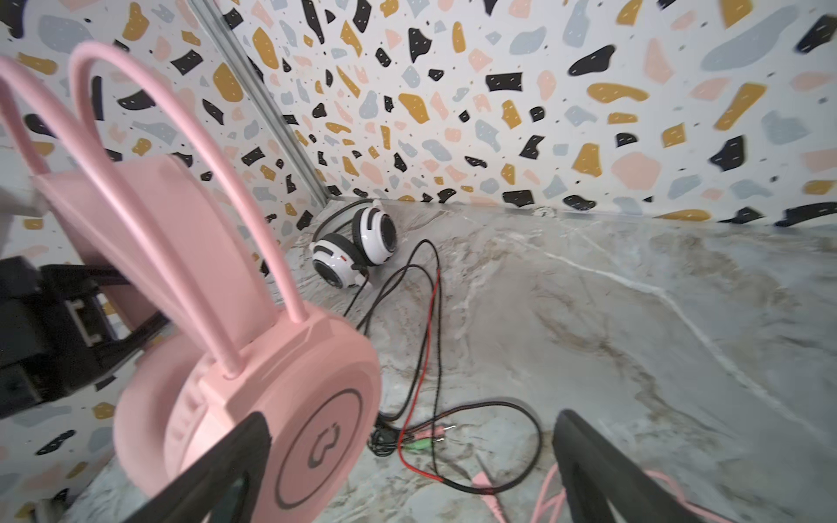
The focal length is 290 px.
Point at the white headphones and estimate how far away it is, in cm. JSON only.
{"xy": [344, 258], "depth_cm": 48.2}
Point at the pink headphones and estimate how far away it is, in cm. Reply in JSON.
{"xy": [286, 362], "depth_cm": 11.3}
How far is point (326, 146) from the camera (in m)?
0.700
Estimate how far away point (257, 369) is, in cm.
10.6
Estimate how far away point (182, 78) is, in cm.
55.4
